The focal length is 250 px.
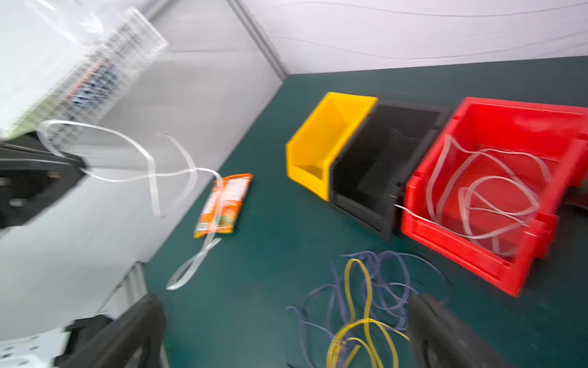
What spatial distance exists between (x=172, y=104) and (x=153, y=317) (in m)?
0.710

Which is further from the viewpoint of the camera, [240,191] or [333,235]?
[240,191]

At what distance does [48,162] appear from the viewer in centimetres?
20.4

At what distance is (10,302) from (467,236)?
0.946m

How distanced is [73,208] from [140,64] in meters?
0.381

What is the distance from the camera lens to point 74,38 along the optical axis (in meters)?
0.468

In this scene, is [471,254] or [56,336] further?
[56,336]

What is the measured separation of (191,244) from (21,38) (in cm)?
53.4

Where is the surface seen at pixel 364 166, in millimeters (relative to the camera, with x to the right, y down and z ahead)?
(122, -30, 446)

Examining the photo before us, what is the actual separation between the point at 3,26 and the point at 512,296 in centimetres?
90.6

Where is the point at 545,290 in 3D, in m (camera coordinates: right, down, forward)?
(0.253, 0.099, 0.276)

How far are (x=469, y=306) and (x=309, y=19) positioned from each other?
66.3cm

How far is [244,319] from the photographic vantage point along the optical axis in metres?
0.434

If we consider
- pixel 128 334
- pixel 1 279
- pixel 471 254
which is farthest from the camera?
pixel 1 279

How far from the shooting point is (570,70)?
0.386 m

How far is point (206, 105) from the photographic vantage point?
0.745m

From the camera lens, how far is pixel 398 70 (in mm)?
590

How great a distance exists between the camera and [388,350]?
0.314 meters

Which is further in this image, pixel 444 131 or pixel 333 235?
pixel 333 235

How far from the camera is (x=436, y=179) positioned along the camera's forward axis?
0.335 m

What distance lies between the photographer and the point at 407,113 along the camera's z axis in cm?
40.5

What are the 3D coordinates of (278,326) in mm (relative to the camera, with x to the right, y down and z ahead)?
(-25, 200, 397)

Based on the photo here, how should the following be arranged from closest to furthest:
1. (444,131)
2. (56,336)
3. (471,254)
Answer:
(471,254)
(444,131)
(56,336)
